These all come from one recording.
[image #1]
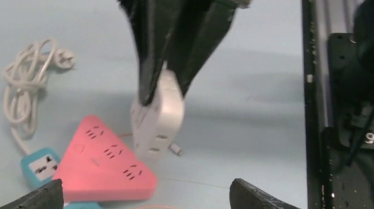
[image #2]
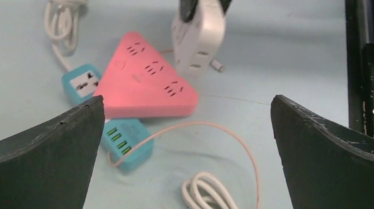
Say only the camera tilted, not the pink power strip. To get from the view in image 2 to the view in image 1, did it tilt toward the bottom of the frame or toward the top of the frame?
toward the top of the frame
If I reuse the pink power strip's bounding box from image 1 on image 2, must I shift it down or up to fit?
up
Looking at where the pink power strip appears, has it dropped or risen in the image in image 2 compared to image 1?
risen
